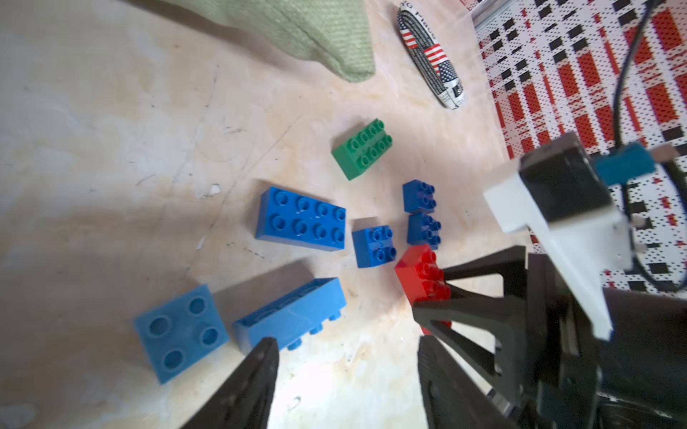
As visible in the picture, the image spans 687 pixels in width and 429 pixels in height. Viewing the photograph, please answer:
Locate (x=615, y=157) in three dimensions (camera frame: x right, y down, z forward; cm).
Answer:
(12.0, -2.3, 10.7)

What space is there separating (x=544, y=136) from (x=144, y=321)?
751 mm

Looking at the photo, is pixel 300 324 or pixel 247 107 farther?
pixel 247 107

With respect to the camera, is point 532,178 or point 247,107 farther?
point 247,107

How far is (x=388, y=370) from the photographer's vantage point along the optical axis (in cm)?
21.5

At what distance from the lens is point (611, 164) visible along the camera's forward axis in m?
0.108

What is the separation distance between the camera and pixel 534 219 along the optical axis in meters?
0.122

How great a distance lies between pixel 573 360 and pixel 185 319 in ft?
0.622

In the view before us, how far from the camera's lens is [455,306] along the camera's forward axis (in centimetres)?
16.8

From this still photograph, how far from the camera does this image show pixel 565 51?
20.87 inches

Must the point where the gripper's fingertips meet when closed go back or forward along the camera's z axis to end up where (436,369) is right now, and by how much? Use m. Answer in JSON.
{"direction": "back", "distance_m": 0.020}

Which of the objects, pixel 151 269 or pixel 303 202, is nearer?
pixel 151 269

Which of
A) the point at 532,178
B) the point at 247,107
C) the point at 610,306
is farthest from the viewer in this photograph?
the point at 247,107

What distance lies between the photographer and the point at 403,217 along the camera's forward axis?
0.274 meters

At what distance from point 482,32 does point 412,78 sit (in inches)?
19.32

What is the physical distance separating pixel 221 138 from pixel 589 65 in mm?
723

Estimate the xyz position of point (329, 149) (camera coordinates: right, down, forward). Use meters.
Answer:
(-0.016, -0.055, 0.227)

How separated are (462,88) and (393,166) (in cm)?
19.6

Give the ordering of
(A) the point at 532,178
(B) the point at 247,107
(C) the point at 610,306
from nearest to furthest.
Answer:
(A) the point at 532,178
(C) the point at 610,306
(B) the point at 247,107

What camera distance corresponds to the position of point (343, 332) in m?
0.196

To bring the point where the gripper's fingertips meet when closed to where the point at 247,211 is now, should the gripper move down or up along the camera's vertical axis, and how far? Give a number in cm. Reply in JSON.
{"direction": "up", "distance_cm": 5.1}

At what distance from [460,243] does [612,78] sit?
0.491 meters

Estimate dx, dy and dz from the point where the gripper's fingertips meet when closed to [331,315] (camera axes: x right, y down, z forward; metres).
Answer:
(-0.010, 0.012, 0.061)

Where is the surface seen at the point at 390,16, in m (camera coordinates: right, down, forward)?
(0.063, -0.267, 0.352)

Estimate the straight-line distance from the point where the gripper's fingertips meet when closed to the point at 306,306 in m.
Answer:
0.058

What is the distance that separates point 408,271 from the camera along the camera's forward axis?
0.623 feet

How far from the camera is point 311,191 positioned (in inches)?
8.05
